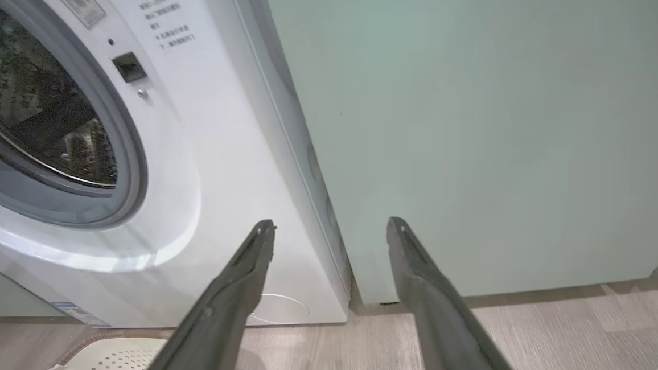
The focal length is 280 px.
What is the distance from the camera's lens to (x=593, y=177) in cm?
26.6

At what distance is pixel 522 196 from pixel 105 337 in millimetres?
629

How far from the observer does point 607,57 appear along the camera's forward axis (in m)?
0.197

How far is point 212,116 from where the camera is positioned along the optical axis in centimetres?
23.6

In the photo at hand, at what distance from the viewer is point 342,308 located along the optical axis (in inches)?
17.76

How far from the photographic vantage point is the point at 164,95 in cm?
24.5

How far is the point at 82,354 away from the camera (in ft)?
1.420

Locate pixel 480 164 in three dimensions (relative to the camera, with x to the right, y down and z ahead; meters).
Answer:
(0.144, -0.019, 0.262)

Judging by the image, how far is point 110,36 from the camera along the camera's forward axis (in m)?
0.214

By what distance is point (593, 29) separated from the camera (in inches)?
7.30

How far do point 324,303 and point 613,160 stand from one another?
15.55 inches

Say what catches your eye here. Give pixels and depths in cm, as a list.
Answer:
- pale green cabinet (476,119): 23.4 cm
- washing machine (202,147): 25.9 cm

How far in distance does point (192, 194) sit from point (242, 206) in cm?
6.6

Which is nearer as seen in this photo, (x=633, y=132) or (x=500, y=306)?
(x=633, y=132)

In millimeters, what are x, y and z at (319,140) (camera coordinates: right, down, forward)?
(-9, -40, 253)

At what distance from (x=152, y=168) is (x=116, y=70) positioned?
110 mm

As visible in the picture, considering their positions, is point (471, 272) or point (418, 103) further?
point (471, 272)

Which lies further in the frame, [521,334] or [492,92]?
[521,334]
